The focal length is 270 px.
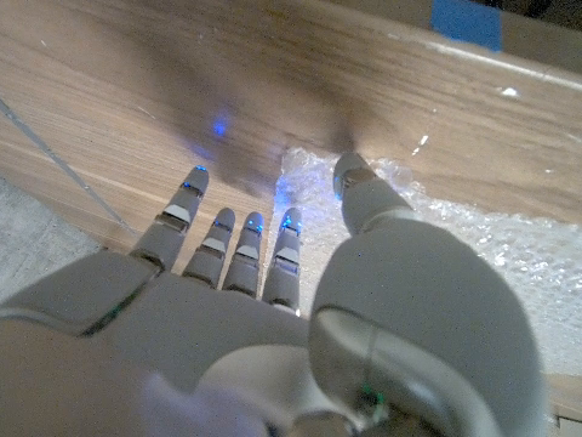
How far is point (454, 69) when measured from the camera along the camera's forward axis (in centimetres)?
10.3

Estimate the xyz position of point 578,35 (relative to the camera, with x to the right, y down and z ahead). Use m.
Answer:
(0.085, -0.050, 0.093)

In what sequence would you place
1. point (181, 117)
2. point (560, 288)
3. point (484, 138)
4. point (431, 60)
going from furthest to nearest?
1. point (560, 288)
2. point (181, 117)
3. point (484, 138)
4. point (431, 60)

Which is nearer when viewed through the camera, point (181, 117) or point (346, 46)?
point (346, 46)

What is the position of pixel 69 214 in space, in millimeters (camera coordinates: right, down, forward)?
(-448, -8, 499)

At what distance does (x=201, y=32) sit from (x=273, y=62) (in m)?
0.032

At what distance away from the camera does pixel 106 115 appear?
0.593 feet

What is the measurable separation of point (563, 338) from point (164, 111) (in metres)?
0.375

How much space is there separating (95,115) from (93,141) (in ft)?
0.144

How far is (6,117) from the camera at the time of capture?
22.4 centimetres

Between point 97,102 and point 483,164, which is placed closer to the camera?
point 483,164

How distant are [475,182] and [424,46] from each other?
0.076 meters

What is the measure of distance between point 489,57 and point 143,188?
0.940 feet

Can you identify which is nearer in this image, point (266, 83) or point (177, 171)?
point (266, 83)

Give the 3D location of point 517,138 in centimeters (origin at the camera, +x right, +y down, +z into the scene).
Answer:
(8.9, -2.9, 12.0)

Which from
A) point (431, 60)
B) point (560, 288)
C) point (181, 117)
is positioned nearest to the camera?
point (431, 60)

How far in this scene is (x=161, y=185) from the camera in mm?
254

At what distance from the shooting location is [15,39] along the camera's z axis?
143mm

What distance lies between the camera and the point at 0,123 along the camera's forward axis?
0.780 ft

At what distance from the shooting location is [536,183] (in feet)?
0.448

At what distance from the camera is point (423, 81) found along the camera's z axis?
10.9 cm

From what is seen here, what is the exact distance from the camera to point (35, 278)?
1.787ft
